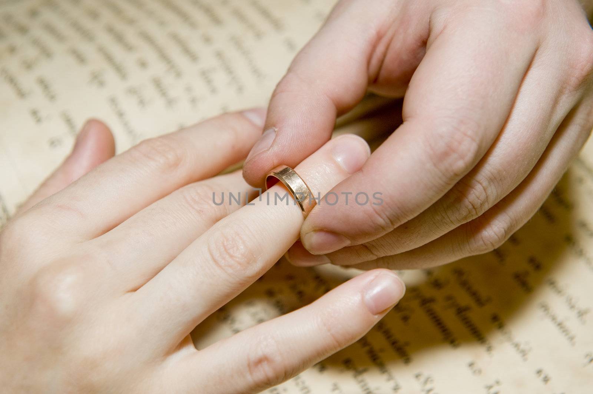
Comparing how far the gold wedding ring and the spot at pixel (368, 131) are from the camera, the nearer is the gold wedding ring.
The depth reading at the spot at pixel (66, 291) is 253 mm.
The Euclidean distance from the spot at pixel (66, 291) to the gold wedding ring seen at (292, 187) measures 84 mm.
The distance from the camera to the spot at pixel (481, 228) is 268 mm.
